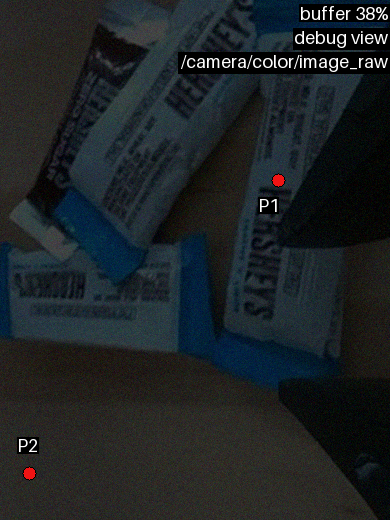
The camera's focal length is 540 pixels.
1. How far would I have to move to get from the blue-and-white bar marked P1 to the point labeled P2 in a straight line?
They're about 14.3 cm apart.
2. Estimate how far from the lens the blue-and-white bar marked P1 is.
12.6 cm from the camera.
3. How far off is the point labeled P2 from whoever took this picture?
I'd estimate 19.4 cm.
